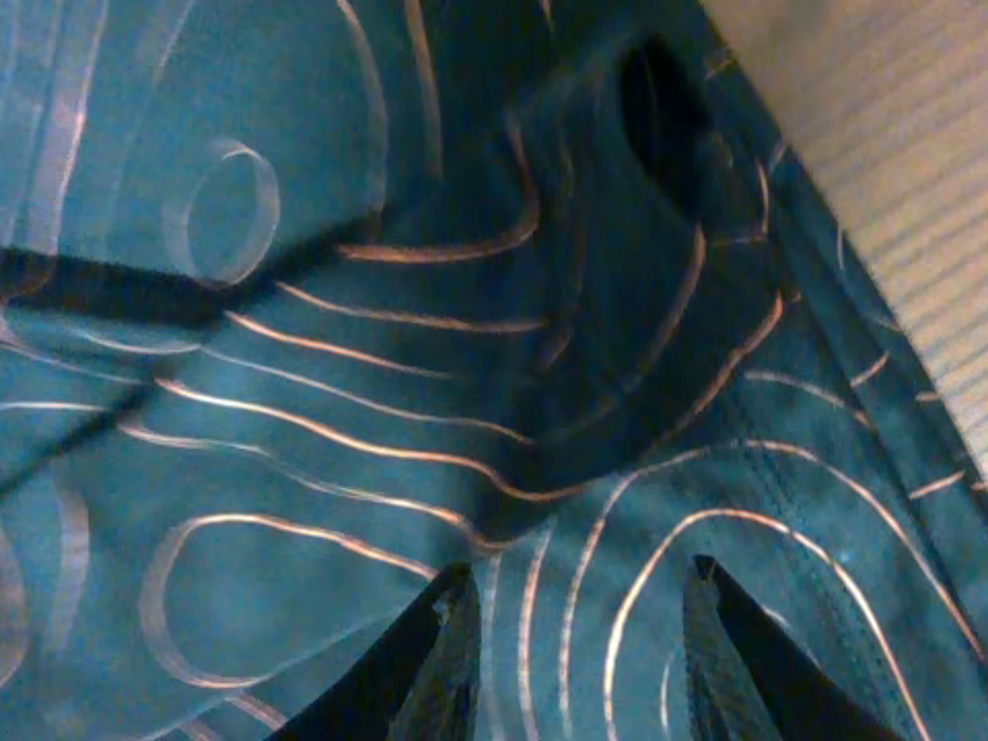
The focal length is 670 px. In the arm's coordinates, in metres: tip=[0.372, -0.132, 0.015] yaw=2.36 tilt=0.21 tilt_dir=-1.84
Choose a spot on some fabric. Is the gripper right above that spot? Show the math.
Fabric: at (571, 381)
Where the gripper would land: (590, 531)
Error right in the picture ~ -0.003 m
Error up in the picture ~ 0.028 m
Picture right, in the arm's axes = (cos(yaw), sin(yaw)) = (cos(2.36), sin(2.36)) = (-0.710, 0.704)
Picture up, in the arm's axes = (-sin(yaw), cos(yaw)) = (-0.704, -0.710)
Move = error right * picture right + error up * picture up = -0.003 * (-0.710, 0.704) + 0.028 * (-0.704, -0.710) = (-0.018, -0.022) m
Target = tip + move = (0.372, -0.132) + (-0.018, -0.022) = (0.354, -0.154) m
Distance to move = sqrt((-0.018)**2 + (-0.022)**2) = 0.028 m
Lined up (within 0.02 m)? 0.028 >= 0.02, so no
